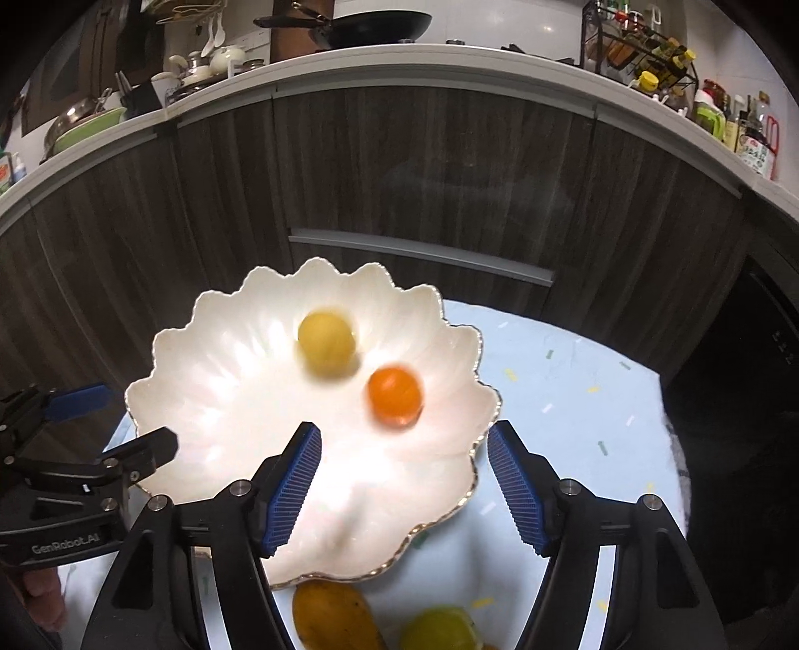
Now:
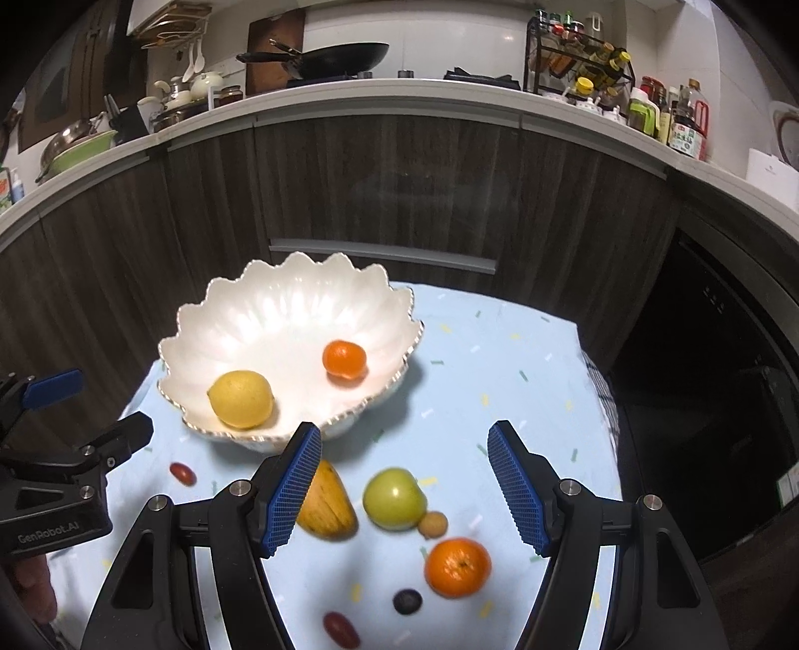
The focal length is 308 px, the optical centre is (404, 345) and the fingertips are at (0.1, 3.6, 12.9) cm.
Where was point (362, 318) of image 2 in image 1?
[404, 358]
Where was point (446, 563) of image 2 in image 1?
out of view
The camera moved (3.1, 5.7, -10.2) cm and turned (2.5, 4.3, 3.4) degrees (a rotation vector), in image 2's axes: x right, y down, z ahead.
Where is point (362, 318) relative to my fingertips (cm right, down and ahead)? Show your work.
In image 1: (404, 358)
Lens distortion: small
Without the rotation = (404, 358) rotated by (-2.5, -4.3, -3.4) degrees = (382, 372)
Disparity in y = 372 - 318 = 54 px
Pixels from centre = 372 - 345 = 27 px
Depth = (focal length * move down - pixels from centre * move ahead) / disparity = (308 * 5.7 - 27 * (-10.2)) / 54 = (1755.6 - (-275.4)) / 54 = 2031 / 54 = 37.6 cm
Right of the camera = (x - centre x) * depth / focal length = (362 - 404) * 37.6 / 308 = -5.1 cm
Down from the camera = (y - centre y) * depth / focal length = (318 - 345) * 37.6 / 308 = -3.3 cm
Offset = (right, down, depth) - fingertips = (-5.1, -3.3, 37.6) - (0.1, 3.6, 12.9) = (-5.2, -6.9, 24.7) cm
Would closing now pinch that exact spot? no
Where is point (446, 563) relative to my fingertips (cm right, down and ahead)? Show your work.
In image 1: out of view, so can't triangulate
Depth by eye ~ 16.5 cm
Right of the camera ~ 2.8 cm
Down from the camera ~ 14.4 cm
Offset = (right, down, depth) - fingertips = (2.8, 14.4, 16.5) - (0.1, 3.6, 12.9) = (2.7, 10.8, 3.6) cm
Would closing now pinch that exact spot? no
